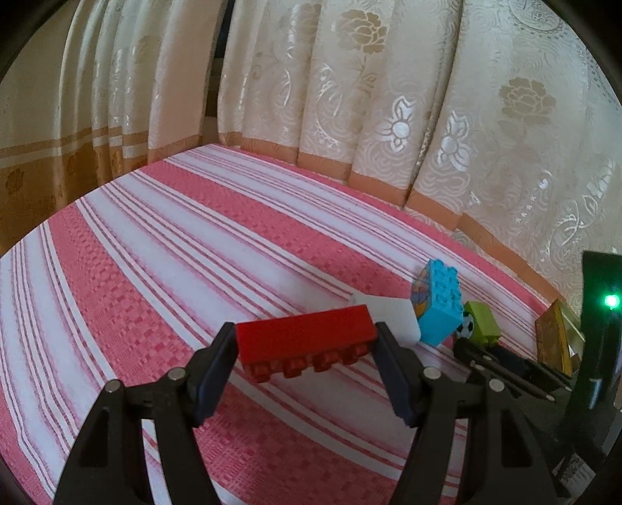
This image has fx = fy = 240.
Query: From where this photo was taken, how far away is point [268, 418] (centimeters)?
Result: Approximately 11.2 centimeters
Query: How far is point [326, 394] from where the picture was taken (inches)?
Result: Approximately 5.1 inches
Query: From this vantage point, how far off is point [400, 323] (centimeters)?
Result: Approximately 15.0 centimeters
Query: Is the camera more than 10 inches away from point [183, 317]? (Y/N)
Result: N
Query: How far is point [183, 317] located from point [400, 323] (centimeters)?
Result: Approximately 14.9 centimeters
